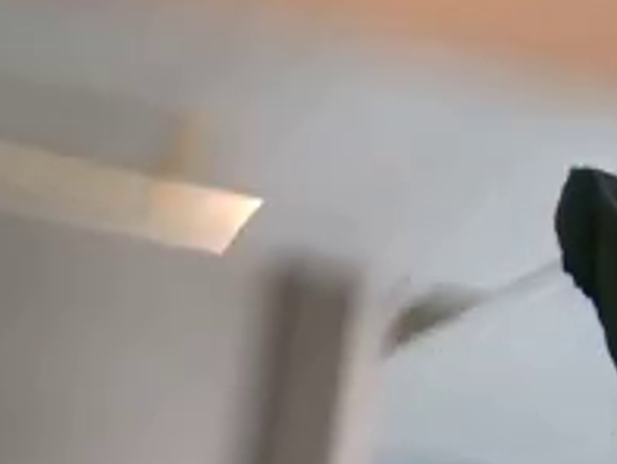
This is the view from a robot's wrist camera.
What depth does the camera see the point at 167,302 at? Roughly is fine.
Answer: Depth: 62 cm.
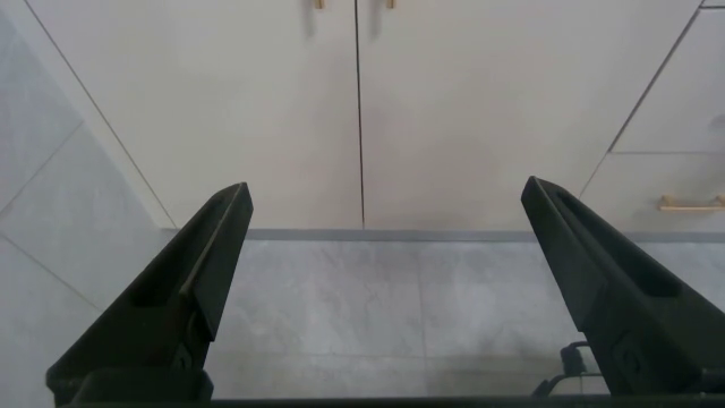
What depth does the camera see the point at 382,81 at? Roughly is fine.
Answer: Depth: 50 cm.
